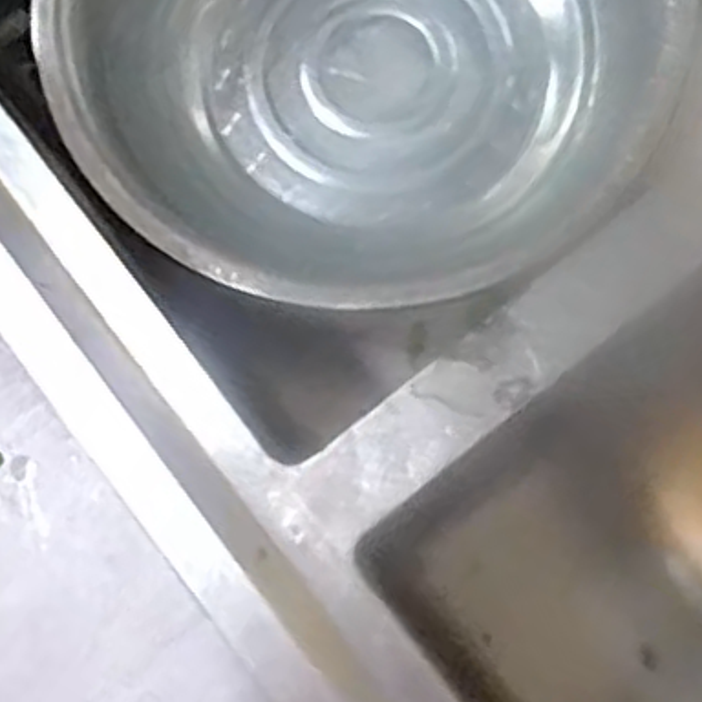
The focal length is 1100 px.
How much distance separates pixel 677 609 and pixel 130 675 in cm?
73.8

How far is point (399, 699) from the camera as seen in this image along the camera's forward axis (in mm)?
618

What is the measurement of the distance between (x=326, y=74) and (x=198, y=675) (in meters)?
0.765

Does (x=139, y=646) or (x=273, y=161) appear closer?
(x=273, y=161)

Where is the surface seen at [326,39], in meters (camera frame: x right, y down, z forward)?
(-0.020, -0.263, 0.930)

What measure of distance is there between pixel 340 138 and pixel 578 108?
19.8cm

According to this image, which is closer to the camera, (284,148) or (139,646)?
(284,148)

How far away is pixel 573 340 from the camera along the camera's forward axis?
2.060 feet

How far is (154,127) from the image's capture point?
2.835 feet

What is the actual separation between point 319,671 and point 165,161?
415 mm

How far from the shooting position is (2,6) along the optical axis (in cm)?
92.9

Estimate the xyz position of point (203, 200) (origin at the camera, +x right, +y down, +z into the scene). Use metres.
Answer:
(-0.111, -0.115, 0.853)

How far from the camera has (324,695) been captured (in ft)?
2.052

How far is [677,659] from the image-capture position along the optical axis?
2.831ft

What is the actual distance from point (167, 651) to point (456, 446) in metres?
0.843

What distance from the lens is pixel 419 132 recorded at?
91.9 cm

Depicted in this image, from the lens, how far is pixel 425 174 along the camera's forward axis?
907 mm

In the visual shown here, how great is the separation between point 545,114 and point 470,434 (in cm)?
36.7

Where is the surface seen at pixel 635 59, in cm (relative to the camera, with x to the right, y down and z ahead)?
(21.0, -21.5, 79.4)

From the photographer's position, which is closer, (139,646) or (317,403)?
(317,403)

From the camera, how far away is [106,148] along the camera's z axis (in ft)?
2.696
